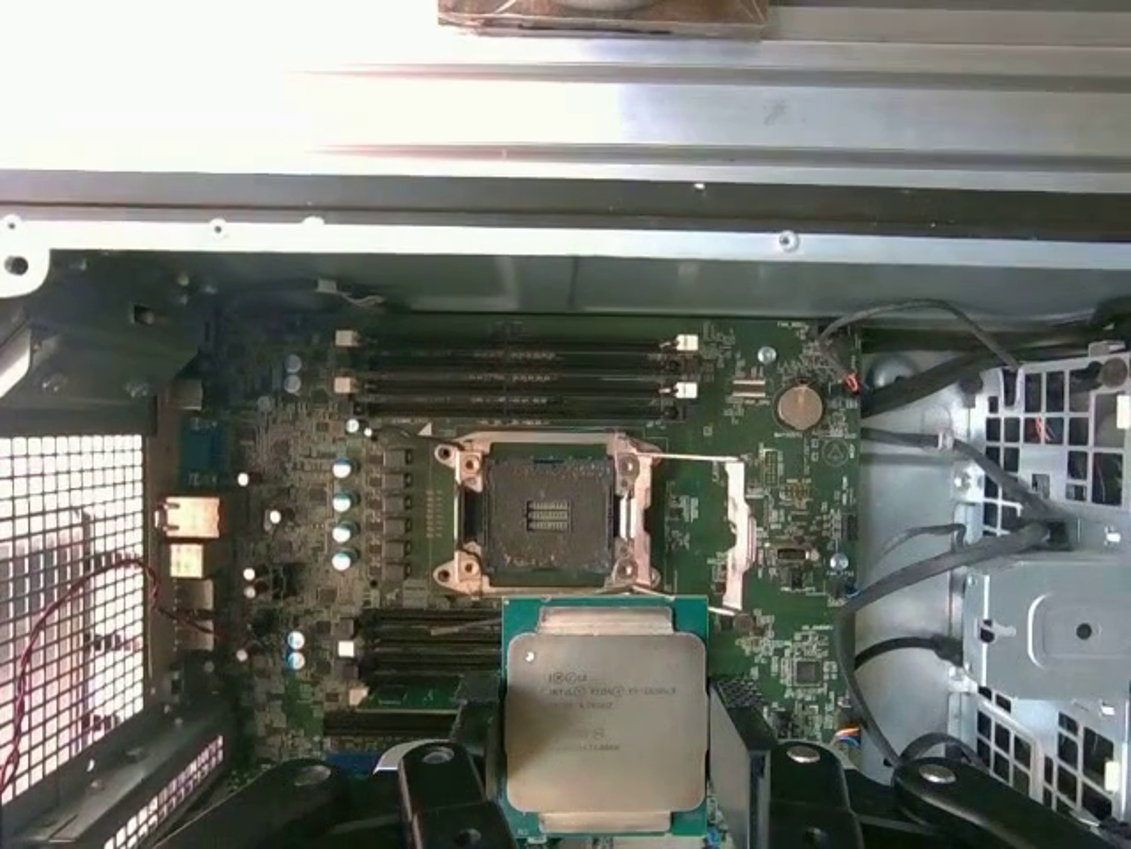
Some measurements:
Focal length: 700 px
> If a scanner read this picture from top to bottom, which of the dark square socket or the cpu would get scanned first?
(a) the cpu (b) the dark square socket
b
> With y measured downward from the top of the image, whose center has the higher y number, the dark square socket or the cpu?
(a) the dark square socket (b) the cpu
b
